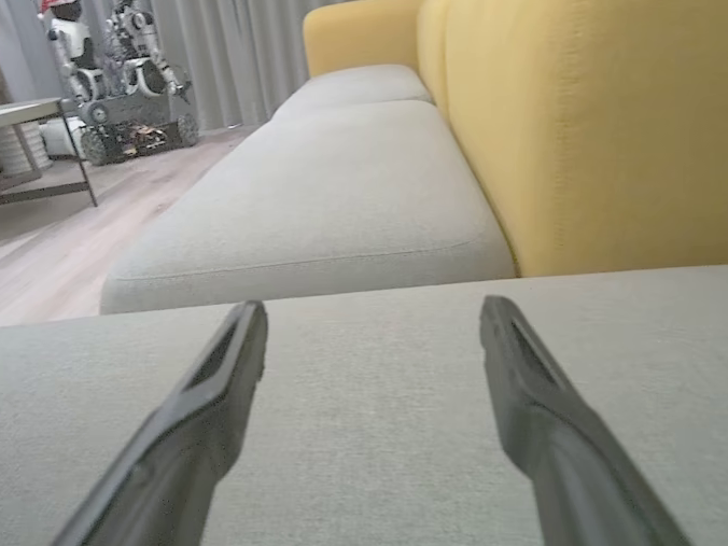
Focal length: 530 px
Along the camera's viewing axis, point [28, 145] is 3.074 metres out.
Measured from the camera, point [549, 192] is 0.598 metres away.
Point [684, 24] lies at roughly 0.485 metres from the camera.
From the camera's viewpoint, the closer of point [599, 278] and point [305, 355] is point [305, 355].
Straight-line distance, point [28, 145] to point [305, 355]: 3.395 metres.
